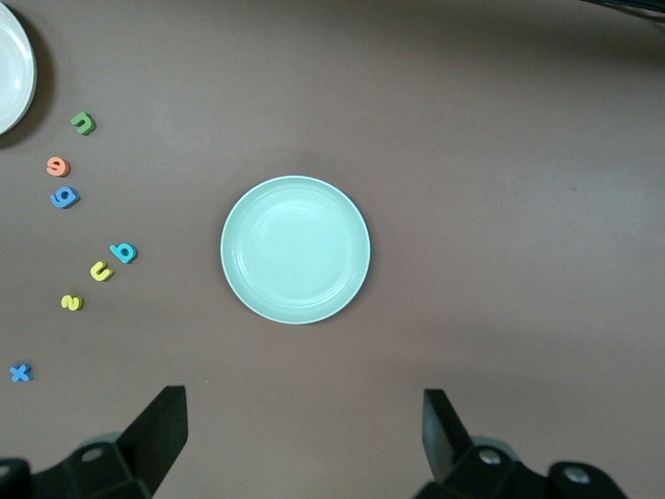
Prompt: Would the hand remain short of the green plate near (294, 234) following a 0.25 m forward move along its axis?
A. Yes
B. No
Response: A.

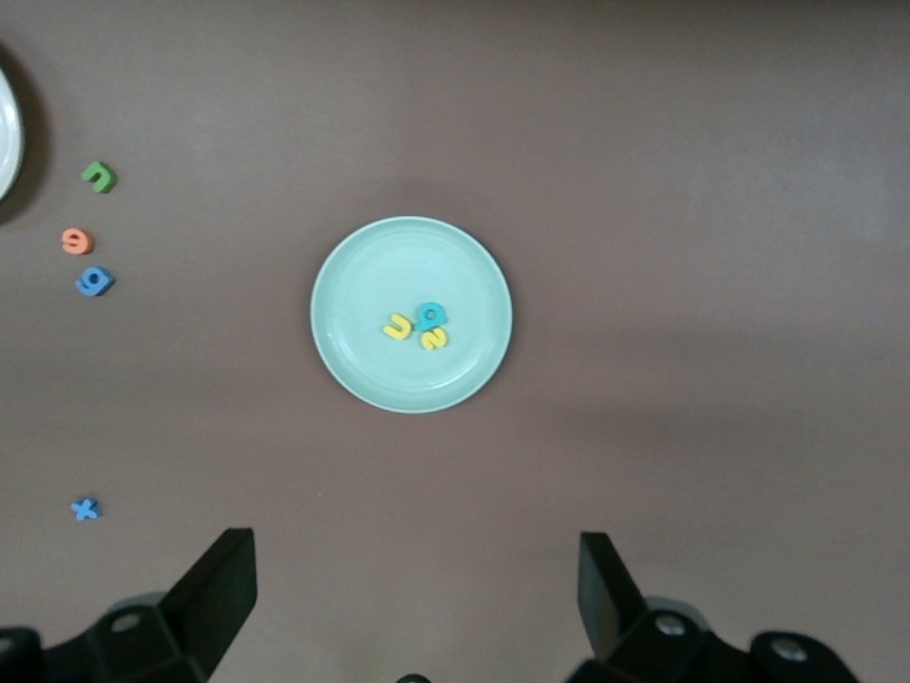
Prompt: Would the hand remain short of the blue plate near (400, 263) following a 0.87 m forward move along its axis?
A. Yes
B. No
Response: B.

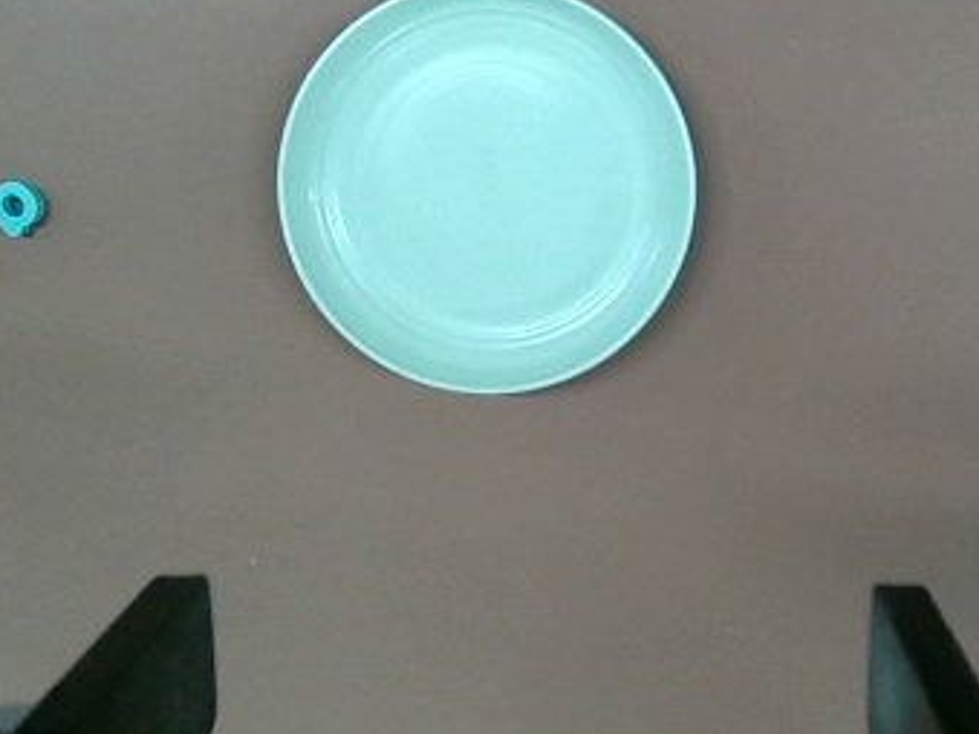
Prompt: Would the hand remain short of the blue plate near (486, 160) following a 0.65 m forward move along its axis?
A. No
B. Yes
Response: A.

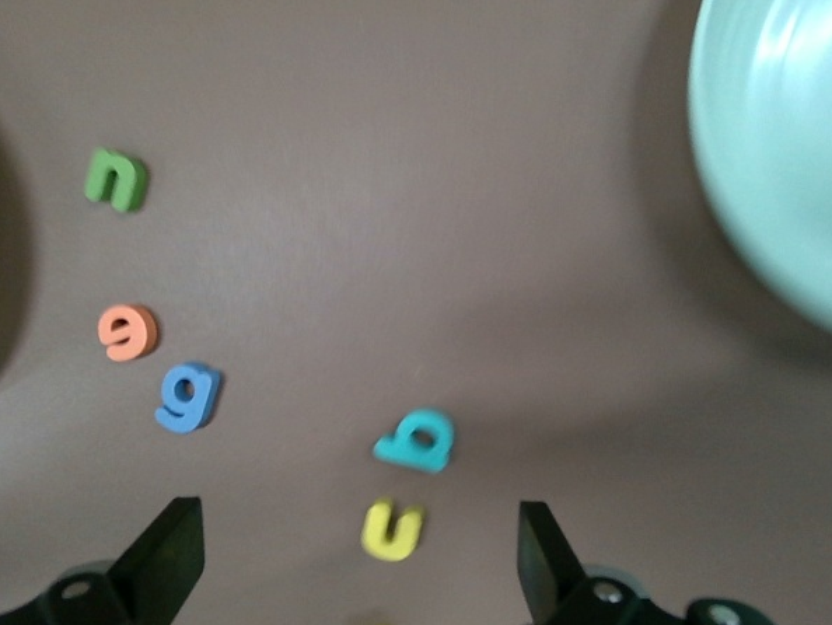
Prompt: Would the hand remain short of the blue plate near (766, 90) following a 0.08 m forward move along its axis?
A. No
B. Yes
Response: A.

